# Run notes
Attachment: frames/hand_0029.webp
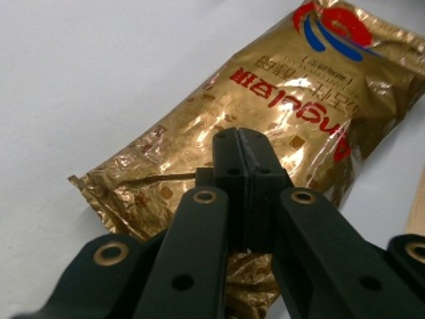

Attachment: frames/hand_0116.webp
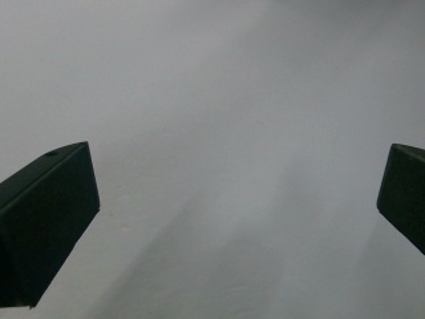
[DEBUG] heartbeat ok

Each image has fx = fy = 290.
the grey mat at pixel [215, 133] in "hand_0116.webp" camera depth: 160 millimeters
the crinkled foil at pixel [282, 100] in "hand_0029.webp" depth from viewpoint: 123 millimeters
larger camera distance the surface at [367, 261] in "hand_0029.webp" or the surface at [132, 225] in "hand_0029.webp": the surface at [132, 225] in "hand_0029.webp"
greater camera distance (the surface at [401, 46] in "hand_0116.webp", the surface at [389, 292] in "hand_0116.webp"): the surface at [401, 46] in "hand_0116.webp"
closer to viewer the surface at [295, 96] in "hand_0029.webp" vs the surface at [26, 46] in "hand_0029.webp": the surface at [295, 96] in "hand_0029.webp"
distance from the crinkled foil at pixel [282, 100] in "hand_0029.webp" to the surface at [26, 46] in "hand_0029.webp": 155 millimeters
